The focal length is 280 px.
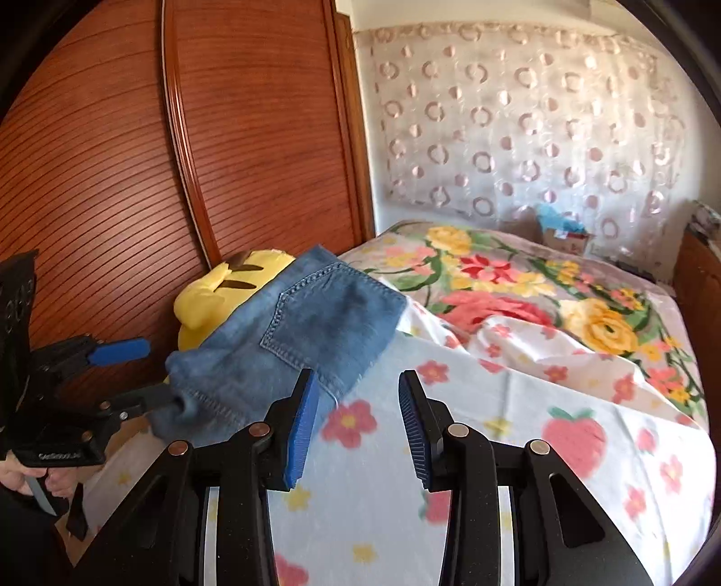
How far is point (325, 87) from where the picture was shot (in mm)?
797

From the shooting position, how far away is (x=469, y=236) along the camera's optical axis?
1204 millimetres

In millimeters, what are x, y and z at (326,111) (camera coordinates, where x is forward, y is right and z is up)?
(844, -112, 737)

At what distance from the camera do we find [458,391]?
333 mm

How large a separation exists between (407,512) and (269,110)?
0.977 metres

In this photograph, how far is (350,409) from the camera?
13.20 inches

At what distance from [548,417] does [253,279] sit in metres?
0.689

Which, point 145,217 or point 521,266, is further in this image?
point 521,266

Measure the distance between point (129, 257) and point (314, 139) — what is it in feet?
2.336

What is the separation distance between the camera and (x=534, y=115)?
110.8 centimetres

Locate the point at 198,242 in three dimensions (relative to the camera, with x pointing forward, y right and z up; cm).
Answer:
(64.8, -42.2, 18.1)

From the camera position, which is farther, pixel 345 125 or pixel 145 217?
pixel 345 125

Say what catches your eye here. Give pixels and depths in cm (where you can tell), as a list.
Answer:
- flowered blanket (518, 288): 89.4 cm
- jeans (297, 342)

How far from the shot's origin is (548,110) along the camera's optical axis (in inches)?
40.78

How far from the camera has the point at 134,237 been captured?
494 mm

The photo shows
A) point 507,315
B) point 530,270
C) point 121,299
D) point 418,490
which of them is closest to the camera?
point 418,490

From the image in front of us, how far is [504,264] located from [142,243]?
1231mm

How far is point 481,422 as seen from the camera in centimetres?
29.1
